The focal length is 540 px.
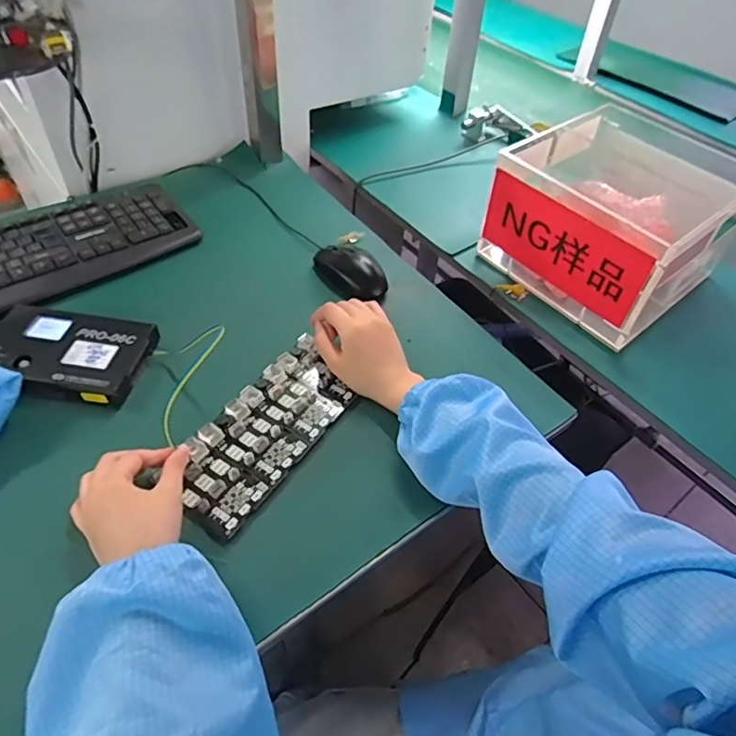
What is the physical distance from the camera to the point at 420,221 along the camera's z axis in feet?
2.924

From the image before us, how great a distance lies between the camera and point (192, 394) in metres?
0.566

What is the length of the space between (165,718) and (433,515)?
250mm

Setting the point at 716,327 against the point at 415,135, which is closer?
the point at 716,327

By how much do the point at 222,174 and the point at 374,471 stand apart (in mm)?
554

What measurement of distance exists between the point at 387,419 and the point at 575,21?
1.166 metres

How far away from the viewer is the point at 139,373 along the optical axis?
57.9 cm

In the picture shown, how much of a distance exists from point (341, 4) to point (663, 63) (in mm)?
805

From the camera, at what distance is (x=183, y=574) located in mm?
400

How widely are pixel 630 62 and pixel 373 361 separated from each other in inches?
44.84

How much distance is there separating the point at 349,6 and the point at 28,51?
50.0cm

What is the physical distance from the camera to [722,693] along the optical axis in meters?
0.251

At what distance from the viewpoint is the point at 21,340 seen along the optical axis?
1.870ft

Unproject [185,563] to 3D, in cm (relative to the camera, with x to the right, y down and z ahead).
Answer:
(-13.3, 14.2, 40.7)

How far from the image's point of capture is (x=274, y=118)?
811 millimetres

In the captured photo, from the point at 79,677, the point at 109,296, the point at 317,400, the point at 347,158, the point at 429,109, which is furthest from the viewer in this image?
the point at 429,109

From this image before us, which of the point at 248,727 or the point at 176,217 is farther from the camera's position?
the point at 176,217

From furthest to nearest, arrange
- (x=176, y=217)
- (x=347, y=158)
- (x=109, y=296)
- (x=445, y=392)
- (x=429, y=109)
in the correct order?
(x=429, y=109) > (x=347, y=158) > (x=176, y=217) > (x=109, y=296) > (x=445, y=392)

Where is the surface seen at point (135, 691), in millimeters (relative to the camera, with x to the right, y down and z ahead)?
(-146, 204, 357)

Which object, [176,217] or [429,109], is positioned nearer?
[176,217]

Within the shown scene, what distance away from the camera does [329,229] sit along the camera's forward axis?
749 mm

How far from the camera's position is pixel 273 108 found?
2.621ft

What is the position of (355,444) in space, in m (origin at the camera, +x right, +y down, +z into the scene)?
(-0.011, 0.074, 0.535)
